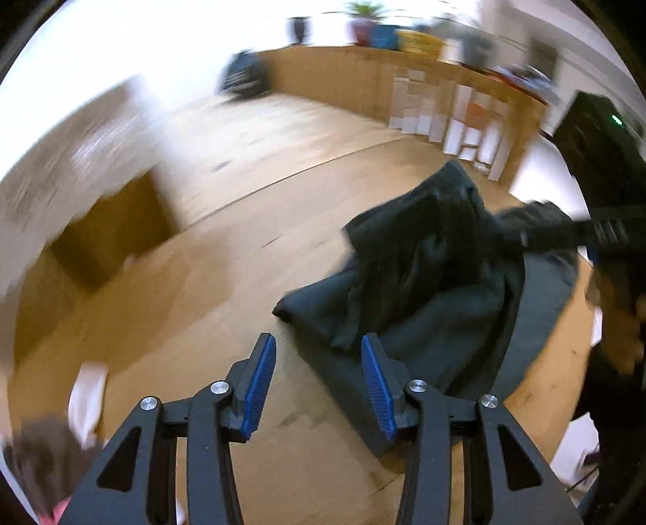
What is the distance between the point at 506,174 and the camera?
52.4cm

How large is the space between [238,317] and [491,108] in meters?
0.789

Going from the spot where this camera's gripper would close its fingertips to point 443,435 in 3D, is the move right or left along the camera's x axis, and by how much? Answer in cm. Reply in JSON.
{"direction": "right", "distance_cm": 3.5}

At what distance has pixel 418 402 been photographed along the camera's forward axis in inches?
2.67

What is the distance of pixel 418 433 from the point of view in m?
0.056

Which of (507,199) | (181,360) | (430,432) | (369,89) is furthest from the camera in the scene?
(369,89)

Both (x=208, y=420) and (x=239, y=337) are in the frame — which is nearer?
(x=208, y=420)

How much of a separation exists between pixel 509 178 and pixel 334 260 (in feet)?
2.016

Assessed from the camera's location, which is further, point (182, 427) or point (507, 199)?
point (507, 199)

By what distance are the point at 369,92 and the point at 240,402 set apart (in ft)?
3.387

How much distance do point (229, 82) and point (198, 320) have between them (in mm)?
1459

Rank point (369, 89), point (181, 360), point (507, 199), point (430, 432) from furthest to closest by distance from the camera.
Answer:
point (369, 89) > point (507, 199) > point (181, 360) > point (430, 432)

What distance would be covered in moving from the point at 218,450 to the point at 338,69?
1175mm

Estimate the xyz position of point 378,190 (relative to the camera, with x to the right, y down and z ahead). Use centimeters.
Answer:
(12.1, -16.8, 46.9)

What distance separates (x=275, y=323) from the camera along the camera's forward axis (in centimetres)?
29.7

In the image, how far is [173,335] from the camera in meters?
0.282

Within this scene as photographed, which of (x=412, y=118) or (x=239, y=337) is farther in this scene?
(x=412, y=118)

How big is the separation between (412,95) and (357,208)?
57.6cm

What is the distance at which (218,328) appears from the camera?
0.962ft

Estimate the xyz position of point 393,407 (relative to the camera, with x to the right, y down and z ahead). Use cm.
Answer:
(2.4, 4.2, 6.8)

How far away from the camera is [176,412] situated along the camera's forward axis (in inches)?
2.52

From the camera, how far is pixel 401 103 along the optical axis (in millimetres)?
683

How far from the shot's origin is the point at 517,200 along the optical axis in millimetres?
512

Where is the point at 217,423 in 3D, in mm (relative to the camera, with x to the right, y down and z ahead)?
(-30, 44, 59)

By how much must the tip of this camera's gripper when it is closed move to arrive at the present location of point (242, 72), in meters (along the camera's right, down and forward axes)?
(-0.438, -1.198, 0.905)

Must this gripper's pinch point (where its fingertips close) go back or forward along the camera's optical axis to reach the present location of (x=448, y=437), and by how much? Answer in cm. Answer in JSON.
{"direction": "back", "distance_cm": 8.0}

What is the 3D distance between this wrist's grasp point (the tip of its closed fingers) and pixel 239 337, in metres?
0.190
